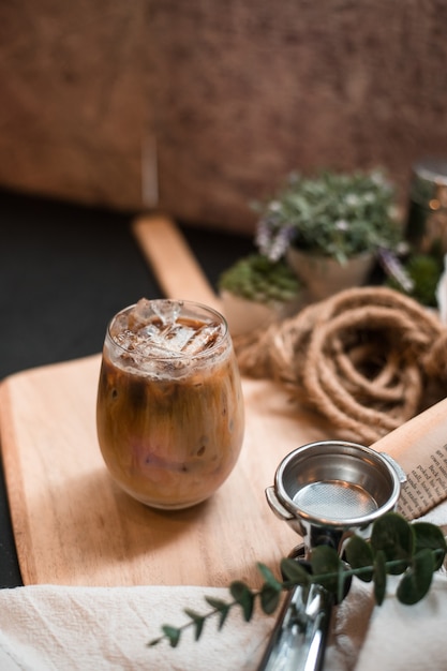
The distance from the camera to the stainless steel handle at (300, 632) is 23.0 in.
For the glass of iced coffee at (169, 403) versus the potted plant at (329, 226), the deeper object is the potted plant.
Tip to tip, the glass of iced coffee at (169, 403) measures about 4.4 in.
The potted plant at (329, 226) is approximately 4.1 in in width.
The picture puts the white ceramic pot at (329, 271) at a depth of 34.1 in.
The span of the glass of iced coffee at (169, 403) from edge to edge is 3.1 in.
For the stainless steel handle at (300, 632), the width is 1.0 in.
